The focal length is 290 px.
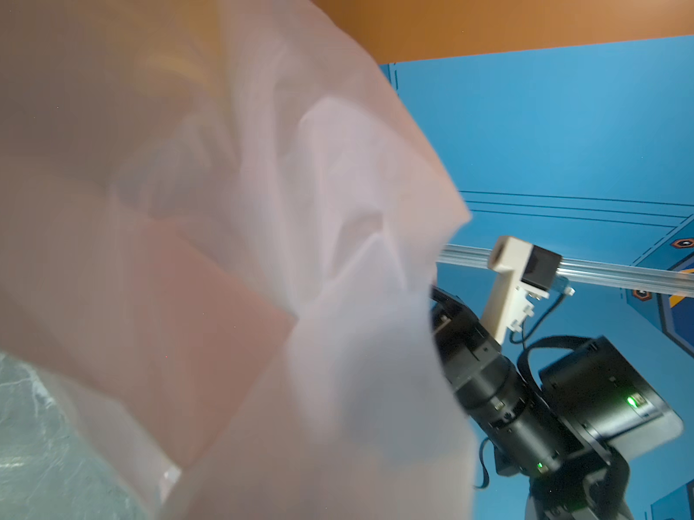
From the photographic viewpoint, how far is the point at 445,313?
0.26 metres

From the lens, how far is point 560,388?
0.795 ft

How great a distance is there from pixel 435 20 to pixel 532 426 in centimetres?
50.6

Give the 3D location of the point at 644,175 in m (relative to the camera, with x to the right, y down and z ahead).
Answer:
(0.559, -0.148, 0.544)

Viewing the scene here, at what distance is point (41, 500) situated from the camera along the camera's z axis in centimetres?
24.2

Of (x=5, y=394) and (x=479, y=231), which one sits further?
(x=479, y=231)

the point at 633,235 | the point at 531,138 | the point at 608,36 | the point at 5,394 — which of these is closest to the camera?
the point at 5,394

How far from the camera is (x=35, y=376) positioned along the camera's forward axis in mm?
227

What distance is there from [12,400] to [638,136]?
84.2 cm

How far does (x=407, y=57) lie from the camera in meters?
0.49

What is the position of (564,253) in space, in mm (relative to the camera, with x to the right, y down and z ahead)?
(601, -18, 802)

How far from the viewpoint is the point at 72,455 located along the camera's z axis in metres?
0.26

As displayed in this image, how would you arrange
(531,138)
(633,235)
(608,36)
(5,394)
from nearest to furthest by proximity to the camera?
(5,394) → (608,36) → (531,138) → (633,235)

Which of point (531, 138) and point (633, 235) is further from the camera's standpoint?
point (633, 235)

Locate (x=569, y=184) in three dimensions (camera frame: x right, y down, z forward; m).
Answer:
(0.471, -0.150, 0.613)

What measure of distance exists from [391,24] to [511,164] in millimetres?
359

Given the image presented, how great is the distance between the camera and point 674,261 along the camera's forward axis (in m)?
0.70

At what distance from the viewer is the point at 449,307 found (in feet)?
0.87

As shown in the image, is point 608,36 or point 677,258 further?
point 677,258

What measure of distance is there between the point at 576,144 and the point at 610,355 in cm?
46.4

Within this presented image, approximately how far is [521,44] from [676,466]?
85.1 cm

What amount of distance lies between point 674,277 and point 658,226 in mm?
207

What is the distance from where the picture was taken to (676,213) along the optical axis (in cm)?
59.2
